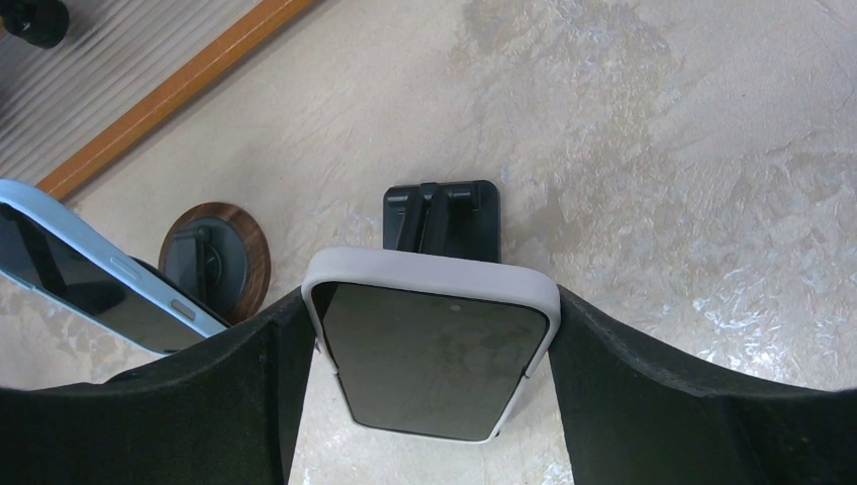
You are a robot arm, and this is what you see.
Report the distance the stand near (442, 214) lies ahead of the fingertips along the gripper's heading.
Roughly 76 mm
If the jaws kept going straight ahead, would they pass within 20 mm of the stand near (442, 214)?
No
